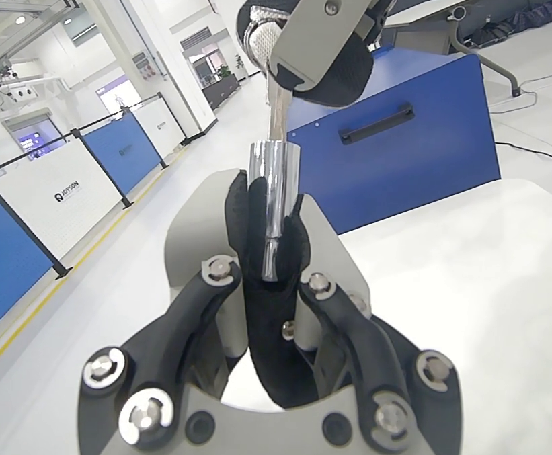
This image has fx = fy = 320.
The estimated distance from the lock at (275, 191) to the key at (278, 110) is 0.03 meters.
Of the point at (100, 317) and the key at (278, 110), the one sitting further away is the point at (100, 317).
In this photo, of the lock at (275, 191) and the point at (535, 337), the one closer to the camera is the lock at (275, 191).
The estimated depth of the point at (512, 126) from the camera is 1.85 meters.
